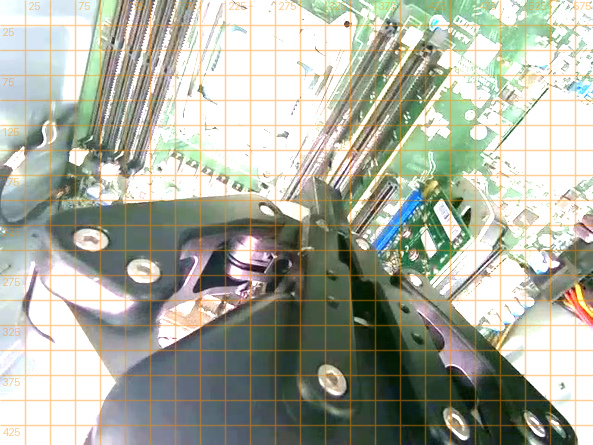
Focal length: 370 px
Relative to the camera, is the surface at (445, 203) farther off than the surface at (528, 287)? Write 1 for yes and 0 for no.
0
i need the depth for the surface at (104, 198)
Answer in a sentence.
It's roughly 24.0 centimeters from the lens.
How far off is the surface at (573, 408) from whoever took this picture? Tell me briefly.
Depth: 20.6 centimeters.
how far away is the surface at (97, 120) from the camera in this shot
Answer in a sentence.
I'd say 21.9 centimeters.
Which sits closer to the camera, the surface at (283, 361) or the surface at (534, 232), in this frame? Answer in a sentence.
The closer one is the surface at (283, 361).
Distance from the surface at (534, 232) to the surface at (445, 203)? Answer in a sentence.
They're about 8.6 centimeters apart.
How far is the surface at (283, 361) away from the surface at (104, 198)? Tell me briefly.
About 21.4 centimeters.
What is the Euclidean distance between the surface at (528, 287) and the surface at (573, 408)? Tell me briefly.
About 7.4 centimeters, straight-line.
